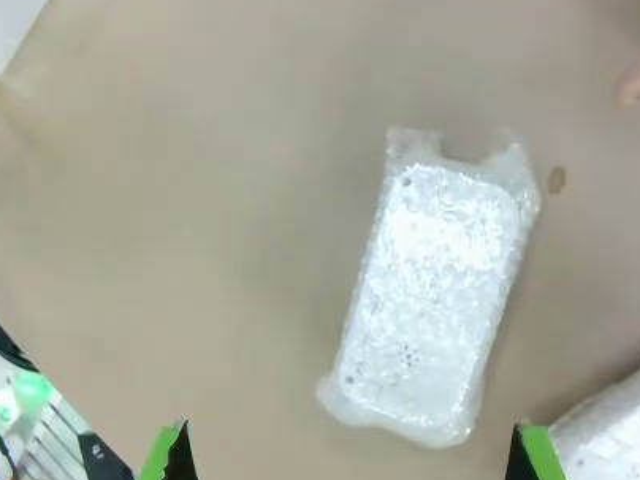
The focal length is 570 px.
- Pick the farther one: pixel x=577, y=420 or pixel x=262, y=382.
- Pixel x=262, y=382.
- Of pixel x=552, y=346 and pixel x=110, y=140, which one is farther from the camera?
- Pixel x=110, y=140.
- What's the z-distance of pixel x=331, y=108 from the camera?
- 363 millimetres.
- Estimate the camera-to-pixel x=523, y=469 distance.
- 126 millimetres.
